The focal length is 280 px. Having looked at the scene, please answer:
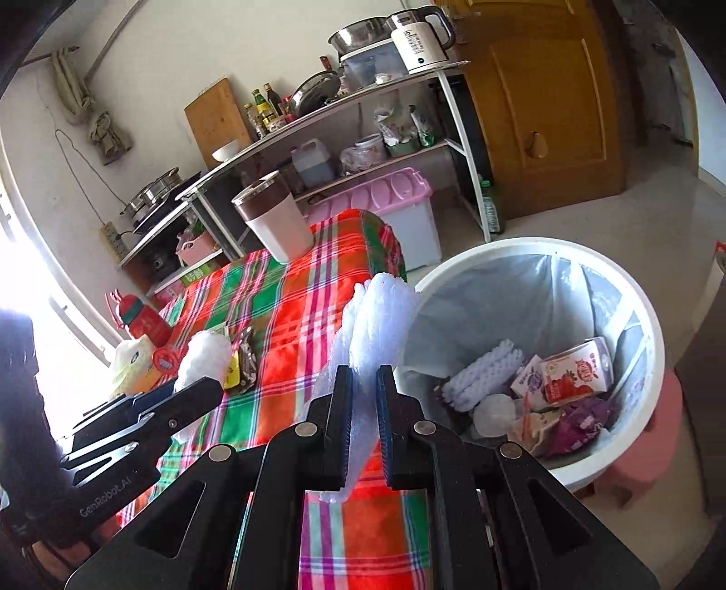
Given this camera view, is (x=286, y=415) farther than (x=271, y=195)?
No

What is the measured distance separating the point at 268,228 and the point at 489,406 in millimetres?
373

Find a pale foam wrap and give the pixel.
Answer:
[379, 318]

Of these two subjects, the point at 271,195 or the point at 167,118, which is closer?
the point at 271,195

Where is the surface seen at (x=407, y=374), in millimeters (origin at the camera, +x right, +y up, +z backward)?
(39, -57, -224)

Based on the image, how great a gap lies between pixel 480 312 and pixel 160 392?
30.7 cm

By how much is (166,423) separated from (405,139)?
122.9 cm

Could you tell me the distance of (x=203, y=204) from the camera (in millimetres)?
949

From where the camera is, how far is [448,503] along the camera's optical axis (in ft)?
0.162

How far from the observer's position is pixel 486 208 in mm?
979

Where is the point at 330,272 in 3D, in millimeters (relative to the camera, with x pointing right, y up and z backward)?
(-40, 43, -362)

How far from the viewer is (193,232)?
1039mm

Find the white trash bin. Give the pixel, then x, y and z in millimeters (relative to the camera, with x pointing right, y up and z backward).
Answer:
[536,248], at (184, 60, -247)

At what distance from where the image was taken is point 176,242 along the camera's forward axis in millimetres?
1180

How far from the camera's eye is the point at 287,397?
0.245 metres

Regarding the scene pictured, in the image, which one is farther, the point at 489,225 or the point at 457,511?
the point at 489,225

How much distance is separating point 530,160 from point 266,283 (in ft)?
3.716

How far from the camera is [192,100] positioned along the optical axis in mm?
969

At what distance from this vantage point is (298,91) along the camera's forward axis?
73.7 cm
